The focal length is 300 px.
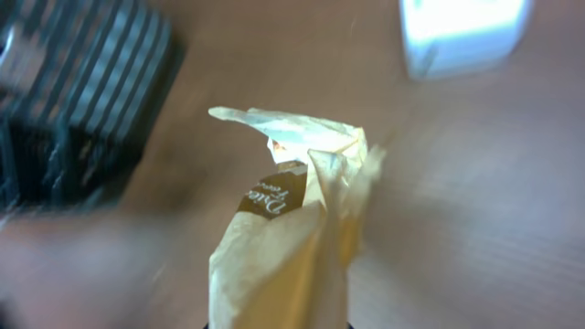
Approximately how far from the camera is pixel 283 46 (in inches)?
15.85

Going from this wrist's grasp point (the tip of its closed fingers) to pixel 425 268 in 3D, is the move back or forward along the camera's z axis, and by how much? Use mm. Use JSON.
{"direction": "forward", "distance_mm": 180}

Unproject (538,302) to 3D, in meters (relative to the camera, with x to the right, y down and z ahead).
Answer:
(0.197, 0.110, 0.233)

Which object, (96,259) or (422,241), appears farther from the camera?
(96,259)

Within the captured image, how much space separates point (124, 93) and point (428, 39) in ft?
1.32

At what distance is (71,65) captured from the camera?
14.31 inches

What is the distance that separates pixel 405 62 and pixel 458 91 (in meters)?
0.06

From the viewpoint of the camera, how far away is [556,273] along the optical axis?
23.1cm

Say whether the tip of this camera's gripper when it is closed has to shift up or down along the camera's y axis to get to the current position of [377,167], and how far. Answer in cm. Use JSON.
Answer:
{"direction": "up", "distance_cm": 3.0}

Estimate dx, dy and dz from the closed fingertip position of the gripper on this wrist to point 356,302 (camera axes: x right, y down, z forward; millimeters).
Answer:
(67, 106, 204)

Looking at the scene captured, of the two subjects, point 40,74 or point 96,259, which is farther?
point 96,259

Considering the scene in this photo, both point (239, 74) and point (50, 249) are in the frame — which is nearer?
point (239, 74)

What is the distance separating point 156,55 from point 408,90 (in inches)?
14.39

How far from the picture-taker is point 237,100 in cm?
42.5

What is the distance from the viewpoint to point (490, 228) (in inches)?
10.10

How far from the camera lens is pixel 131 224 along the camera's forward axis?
493 millimetres

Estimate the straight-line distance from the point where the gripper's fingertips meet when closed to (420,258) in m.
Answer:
0.23

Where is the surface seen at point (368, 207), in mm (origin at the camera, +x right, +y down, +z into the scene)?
(83, 47, 310)

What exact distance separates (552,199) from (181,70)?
1.672 feet

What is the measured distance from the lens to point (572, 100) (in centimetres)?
24.5

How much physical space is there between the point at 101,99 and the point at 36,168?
0.384ft

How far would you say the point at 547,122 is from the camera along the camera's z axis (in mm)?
250

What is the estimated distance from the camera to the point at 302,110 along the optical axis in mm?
371

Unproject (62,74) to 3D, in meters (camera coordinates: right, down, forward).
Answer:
(-0.278, -0.109, 0.359)

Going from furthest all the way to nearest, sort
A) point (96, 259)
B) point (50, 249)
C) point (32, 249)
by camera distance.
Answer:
point (32, 249) → point (50, 249) → point (96, 259)

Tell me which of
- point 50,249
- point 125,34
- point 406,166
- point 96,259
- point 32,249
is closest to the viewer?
point 406,166

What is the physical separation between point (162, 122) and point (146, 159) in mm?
68
